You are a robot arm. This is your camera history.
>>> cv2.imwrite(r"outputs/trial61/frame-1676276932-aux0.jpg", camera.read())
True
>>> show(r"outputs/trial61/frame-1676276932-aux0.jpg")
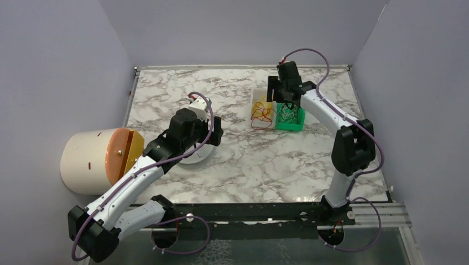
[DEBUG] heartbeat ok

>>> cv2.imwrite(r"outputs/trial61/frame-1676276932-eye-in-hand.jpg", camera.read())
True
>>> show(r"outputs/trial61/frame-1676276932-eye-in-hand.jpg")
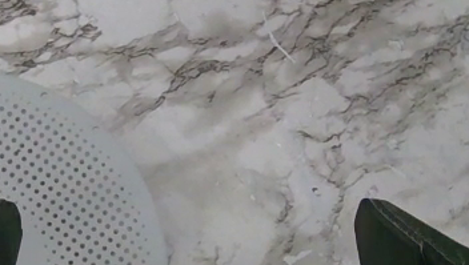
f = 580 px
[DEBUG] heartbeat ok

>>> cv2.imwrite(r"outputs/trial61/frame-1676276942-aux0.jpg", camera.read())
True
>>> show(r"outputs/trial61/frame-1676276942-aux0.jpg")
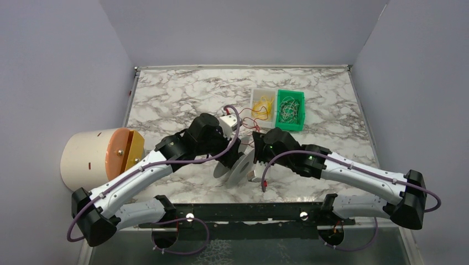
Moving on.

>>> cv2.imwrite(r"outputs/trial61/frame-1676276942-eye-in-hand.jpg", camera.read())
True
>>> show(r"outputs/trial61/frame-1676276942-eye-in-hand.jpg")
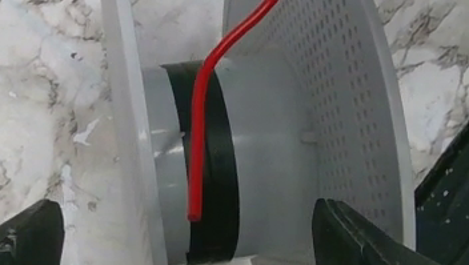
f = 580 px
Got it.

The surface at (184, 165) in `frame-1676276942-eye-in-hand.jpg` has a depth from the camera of 18 cm.
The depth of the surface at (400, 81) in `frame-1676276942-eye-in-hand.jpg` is 36 cm.
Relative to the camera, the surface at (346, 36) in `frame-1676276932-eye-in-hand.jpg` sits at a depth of 39 cm.
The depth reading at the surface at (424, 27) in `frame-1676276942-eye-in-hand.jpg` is 37 cm.
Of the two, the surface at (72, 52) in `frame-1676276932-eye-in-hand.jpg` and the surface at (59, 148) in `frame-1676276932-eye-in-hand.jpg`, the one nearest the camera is the surface at (59, 148) in `frame-1676276932-eye-in-hand.jpg`.
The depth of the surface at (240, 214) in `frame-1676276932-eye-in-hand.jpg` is 35 cm.
